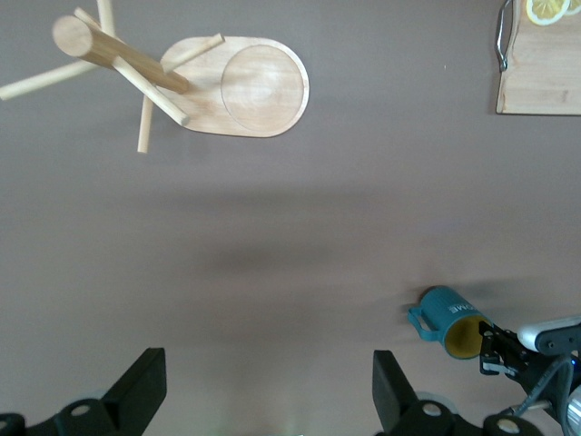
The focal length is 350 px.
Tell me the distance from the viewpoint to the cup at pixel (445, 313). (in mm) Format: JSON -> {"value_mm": 519}
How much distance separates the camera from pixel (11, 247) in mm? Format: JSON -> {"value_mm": 553}
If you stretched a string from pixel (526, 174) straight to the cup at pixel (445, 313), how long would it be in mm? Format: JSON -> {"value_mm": 271}
